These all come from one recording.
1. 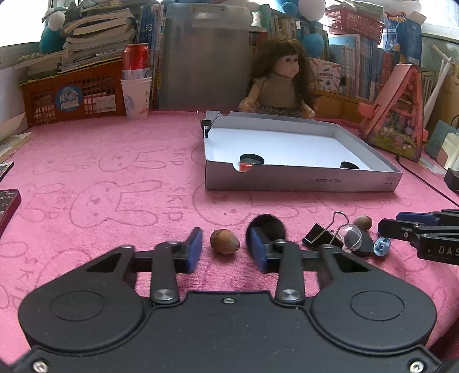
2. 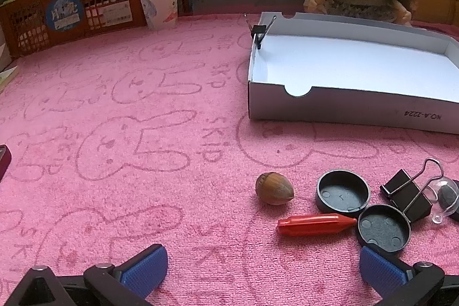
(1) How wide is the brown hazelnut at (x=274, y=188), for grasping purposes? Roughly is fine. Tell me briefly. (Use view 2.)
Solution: 1 inch
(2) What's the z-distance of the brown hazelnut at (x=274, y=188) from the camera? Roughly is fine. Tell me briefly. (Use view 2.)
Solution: Depth: 7 inches.
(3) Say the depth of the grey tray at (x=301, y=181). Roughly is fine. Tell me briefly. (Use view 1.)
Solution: 9 inches or so.
